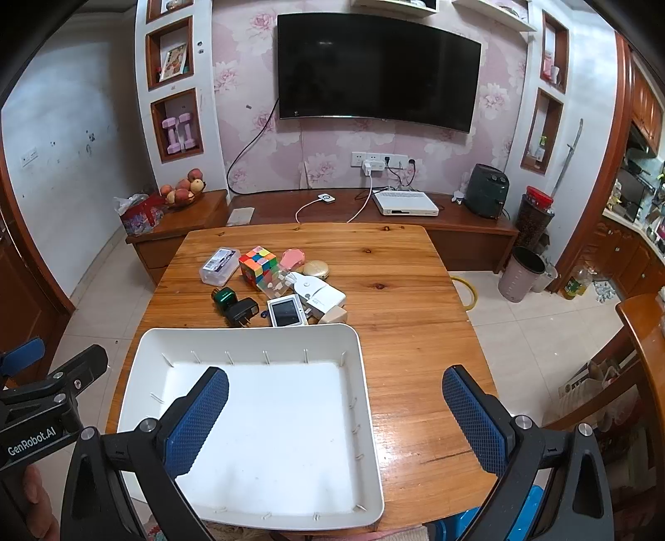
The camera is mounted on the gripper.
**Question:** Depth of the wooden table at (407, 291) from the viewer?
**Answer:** roughly 486 mm

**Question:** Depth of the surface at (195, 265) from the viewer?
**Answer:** roughly 526 mm

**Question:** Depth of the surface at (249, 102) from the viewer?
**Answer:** roughly 1004 mm

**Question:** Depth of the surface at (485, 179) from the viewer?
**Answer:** roughly 1181 mm

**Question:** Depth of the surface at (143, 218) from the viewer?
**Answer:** roughly 909 mm

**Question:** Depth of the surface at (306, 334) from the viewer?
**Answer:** roughly 329 mm

